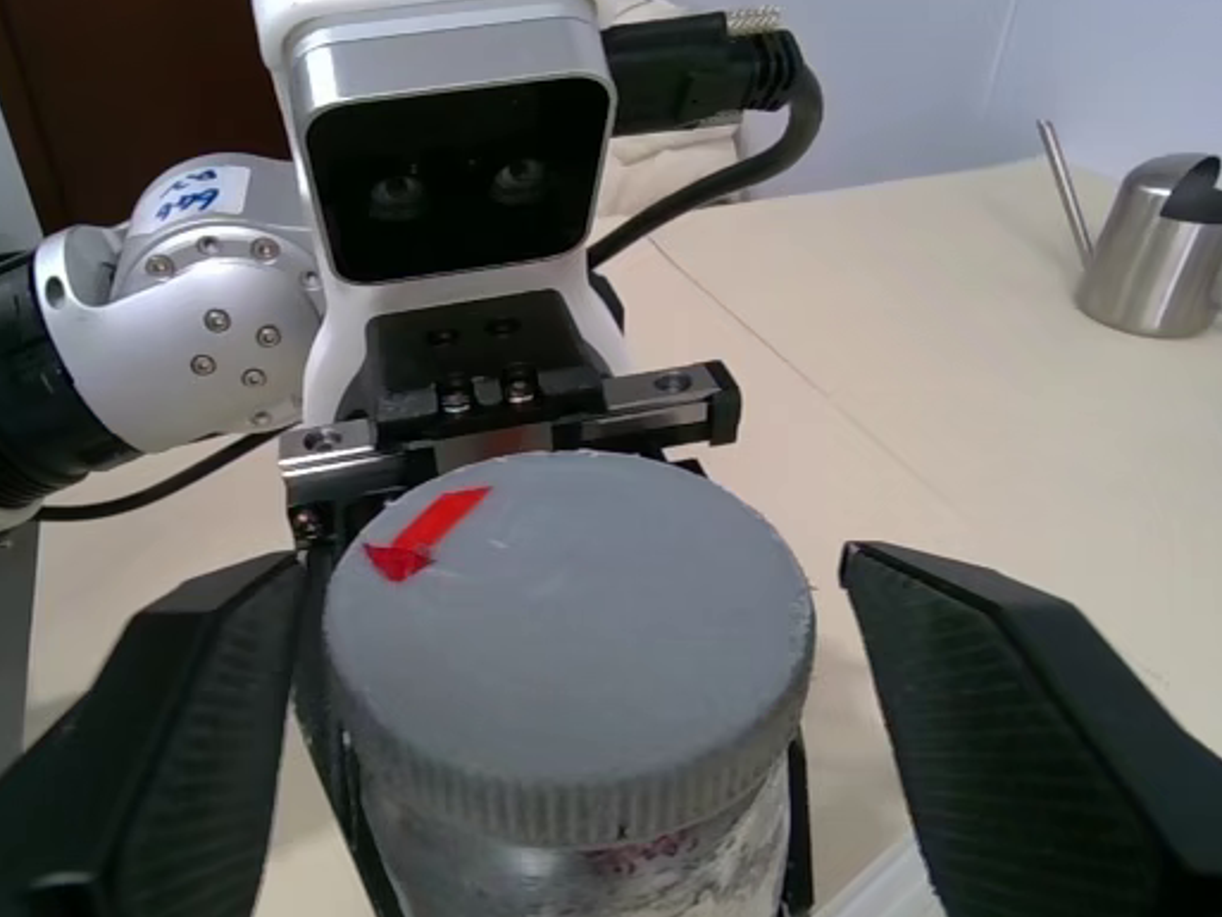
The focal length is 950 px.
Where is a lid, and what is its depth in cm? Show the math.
Pixel: (572, 632)
Edge pixels: (329, 649), (811, 649)
Apparent size = 811 - 329 = 482 px
Physical size ≈ 4.1 cm
Depth = focal length × physical size / apparent size = 950 × 4.1 / 482 = 8.1 cm
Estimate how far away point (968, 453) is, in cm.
45.1
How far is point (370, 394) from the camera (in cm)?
14.9
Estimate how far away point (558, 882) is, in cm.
7.9
